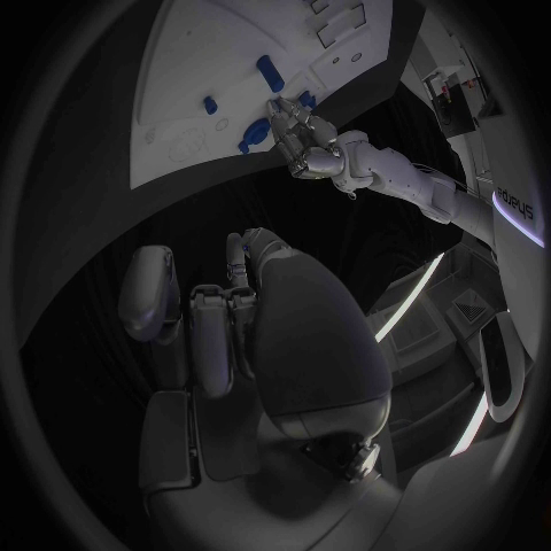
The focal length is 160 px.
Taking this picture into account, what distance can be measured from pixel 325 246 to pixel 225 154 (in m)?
0.867

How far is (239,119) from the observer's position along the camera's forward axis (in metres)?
0.207

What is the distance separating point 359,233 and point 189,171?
104.1 centimetres

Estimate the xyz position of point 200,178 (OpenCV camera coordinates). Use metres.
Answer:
(-0.176, -0.191, 0.328)

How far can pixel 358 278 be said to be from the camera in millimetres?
1150

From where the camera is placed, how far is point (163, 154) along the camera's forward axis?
16.3 cm

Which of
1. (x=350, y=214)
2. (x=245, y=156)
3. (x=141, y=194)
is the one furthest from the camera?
(x=350, y=214)

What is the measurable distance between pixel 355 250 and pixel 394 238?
17.67 inches

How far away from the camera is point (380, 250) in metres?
1.074

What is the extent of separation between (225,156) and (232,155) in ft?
0.070

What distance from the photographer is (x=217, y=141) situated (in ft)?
0.753

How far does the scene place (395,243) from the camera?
1082 millimetres

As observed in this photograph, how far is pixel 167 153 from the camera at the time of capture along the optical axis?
16.6cm

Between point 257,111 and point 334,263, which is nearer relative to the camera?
point 257,111

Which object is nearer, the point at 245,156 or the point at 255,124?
the point at 255,124

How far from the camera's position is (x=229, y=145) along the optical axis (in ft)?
0.865

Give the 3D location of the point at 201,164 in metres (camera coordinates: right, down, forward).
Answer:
(-0.149, -0.187, 0.274)

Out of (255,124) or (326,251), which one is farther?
(326,251)

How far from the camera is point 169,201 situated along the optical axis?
30.5 cm

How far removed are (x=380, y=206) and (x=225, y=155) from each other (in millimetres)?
1101

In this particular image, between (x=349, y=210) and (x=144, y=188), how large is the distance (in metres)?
1.015

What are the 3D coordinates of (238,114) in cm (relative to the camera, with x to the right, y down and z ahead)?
(-5.3, -20.5, 19.1)

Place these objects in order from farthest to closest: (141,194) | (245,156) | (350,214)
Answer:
(350,214) → (245,156) → (141,194)
